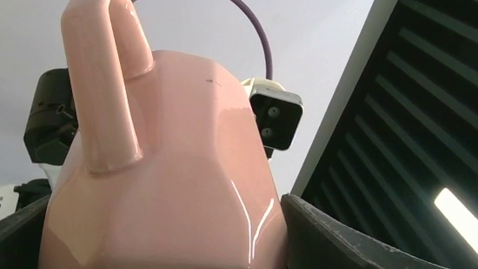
<question>Cutting away the image from the top down, is the salmon mug at (162, 260) gone before the handle at (106, 44)?</question>
<answer>no</answer>
<question>Moving the salmon mug at (162, 260) away from the photo's centre by pushing: which side is the pusher on, right or left?</question>
<answer>right</answer>
<question>Pushed sideways the short way to the frame's border, which border does the handle at (106, 44) hit, left or right?</question>
<answer>left</answer>
<question>With sorted(objs, key=lambda o: -o.x), would the salmon mug at (162, 260) appear before or after a detection at the image's centre column?</question>
<answer>after</answer>
<question>Which side of the handle at (106, 44) would you tap to send it away from the middle of the picture, right or left?</question>
<answer>right</answer>
